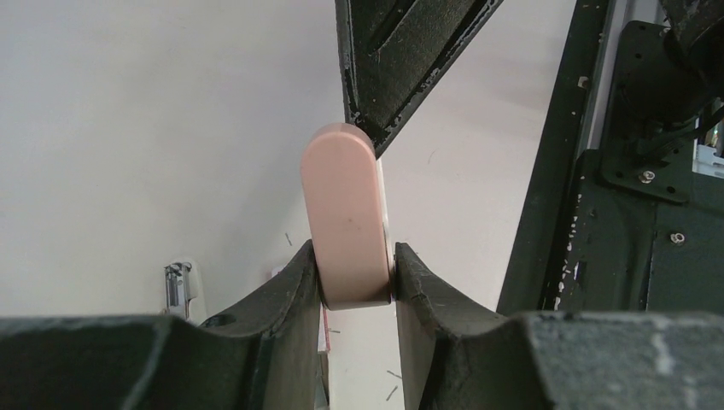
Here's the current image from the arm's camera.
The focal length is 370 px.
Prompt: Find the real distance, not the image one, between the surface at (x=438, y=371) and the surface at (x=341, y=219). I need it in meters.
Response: 0.056 m.

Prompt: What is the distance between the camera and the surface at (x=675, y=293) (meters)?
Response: 0.273 m.

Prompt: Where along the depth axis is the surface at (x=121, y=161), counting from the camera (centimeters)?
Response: 35.4 cm.

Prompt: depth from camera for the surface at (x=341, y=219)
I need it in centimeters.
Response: 10.7 cm.

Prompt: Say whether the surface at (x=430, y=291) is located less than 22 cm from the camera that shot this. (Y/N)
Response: Y.

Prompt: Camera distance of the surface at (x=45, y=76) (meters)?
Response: 0.404 m.

